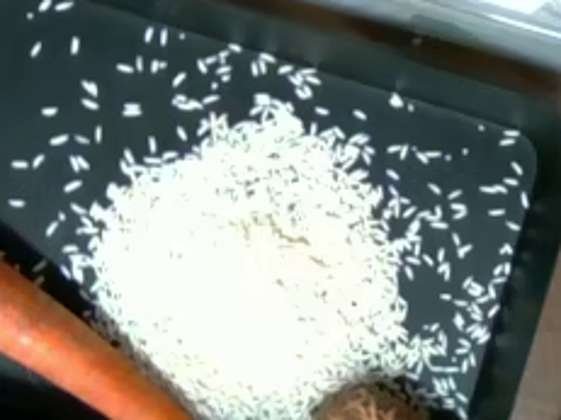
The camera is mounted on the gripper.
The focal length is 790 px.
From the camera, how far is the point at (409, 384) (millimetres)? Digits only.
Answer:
337
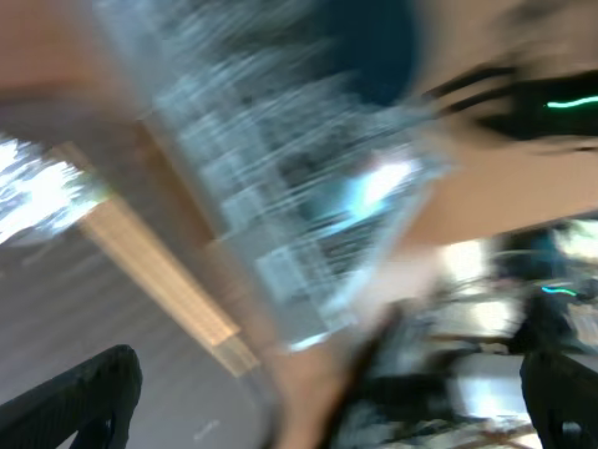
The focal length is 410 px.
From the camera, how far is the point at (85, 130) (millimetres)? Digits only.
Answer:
391
